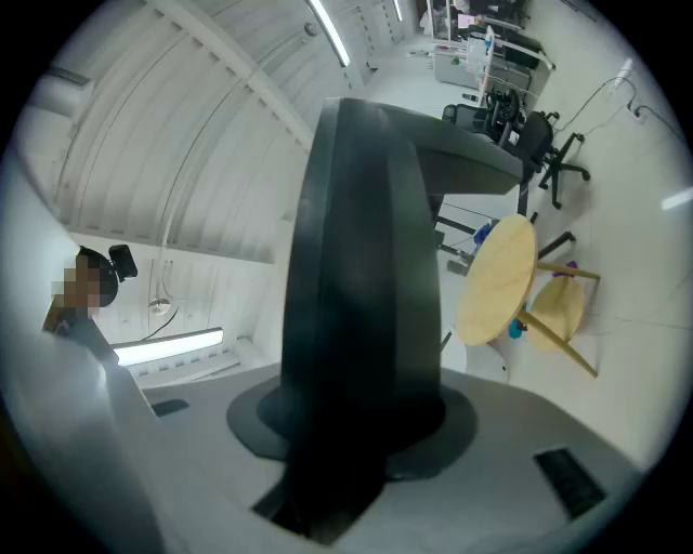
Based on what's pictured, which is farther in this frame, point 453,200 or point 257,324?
point 257,324

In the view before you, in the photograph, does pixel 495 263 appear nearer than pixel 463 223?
Yes

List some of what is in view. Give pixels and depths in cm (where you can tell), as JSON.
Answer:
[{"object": "table", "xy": [498, 276], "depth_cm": 47.7}, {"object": "telephone", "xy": [363, 272]}]

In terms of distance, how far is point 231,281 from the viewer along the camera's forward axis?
5.520ft

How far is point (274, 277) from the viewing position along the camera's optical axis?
6.660ft

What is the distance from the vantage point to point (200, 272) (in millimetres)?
1303

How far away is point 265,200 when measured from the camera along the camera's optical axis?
5.542 feet

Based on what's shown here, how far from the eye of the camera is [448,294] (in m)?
1.368

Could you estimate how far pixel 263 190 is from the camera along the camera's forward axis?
161.0 cm

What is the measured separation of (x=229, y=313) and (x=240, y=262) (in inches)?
29.44

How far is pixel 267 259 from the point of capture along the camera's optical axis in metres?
2.070

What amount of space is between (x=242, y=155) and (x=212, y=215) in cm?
65.2

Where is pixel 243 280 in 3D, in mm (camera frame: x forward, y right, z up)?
(1829, -1326, -85)

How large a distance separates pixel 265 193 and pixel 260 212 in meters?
0.235

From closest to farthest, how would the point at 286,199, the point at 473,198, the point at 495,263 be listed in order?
the point at 495,263, the point at 473,198, the point at 286,199

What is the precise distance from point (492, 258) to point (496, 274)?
0.387 feet

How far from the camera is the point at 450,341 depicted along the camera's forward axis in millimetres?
1129

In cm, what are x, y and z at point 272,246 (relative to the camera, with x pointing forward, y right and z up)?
(205.7, -103.3, 37.5)
